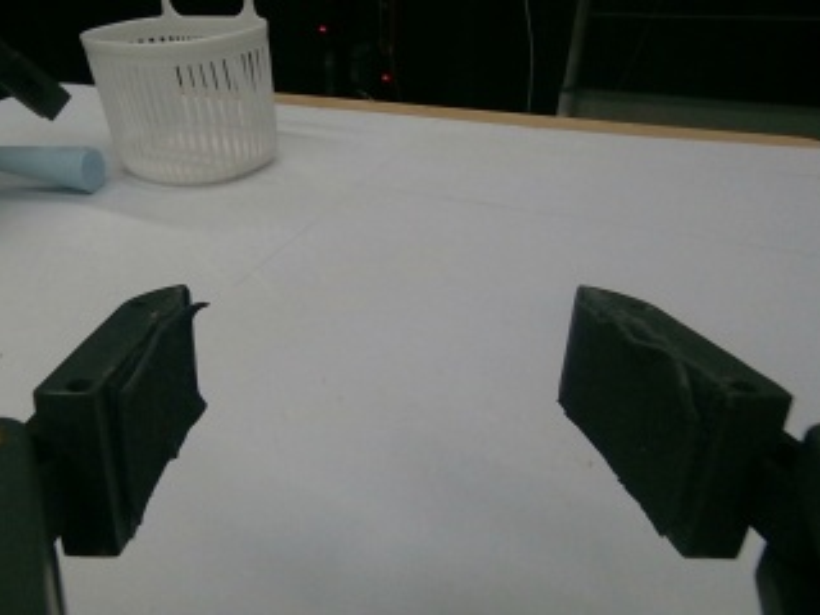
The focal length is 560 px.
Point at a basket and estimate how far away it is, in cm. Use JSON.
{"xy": [178, 65], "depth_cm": 33.3}
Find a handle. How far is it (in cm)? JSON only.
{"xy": [70, 167], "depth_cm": 37.7}
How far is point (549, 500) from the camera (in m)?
0.167
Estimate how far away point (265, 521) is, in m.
0.167
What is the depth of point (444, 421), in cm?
19.5
